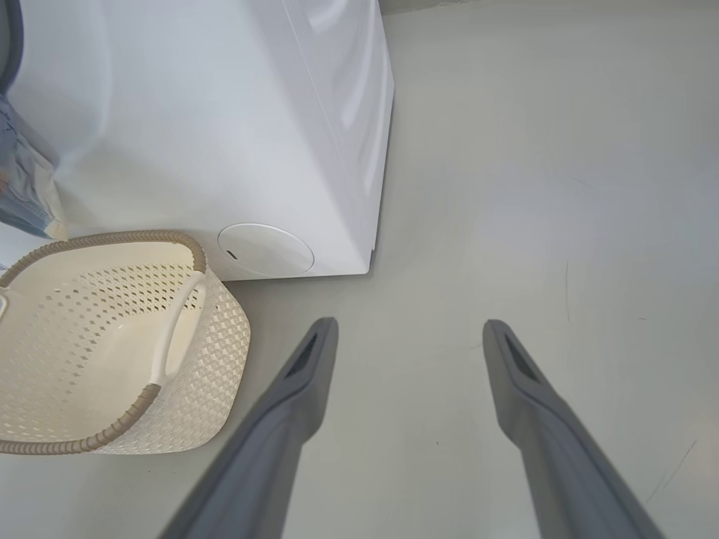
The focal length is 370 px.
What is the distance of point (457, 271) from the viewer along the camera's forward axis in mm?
438

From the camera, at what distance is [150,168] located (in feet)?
1.14

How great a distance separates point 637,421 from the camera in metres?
0.30

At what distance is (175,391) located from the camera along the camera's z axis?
333 mm

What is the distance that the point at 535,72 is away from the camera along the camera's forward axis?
60.2 cm

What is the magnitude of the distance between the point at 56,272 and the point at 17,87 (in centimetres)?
24.8

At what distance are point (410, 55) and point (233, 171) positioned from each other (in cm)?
57.8

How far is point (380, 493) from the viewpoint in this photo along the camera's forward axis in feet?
1.10

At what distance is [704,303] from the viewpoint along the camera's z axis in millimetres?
330

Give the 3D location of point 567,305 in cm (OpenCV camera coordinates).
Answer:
(22.3, 3.9, 37.4)

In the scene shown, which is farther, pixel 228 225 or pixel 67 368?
pixel 67 368

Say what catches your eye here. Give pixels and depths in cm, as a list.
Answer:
- white washing machine [219, 112]: 28.5 cm
- cream basket [68, 445]: 29.8 cm
- round white cap [265, 250]: 43.9 cm

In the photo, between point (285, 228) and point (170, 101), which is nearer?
point (170, 101)

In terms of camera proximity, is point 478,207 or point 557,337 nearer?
point 557,337

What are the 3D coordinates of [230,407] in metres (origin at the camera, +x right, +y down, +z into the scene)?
(-0.141, 0.152, 0.418)

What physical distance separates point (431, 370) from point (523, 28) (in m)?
0.71

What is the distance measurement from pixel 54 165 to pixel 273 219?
0.21 metres

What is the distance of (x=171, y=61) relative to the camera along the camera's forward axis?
25.5 cm
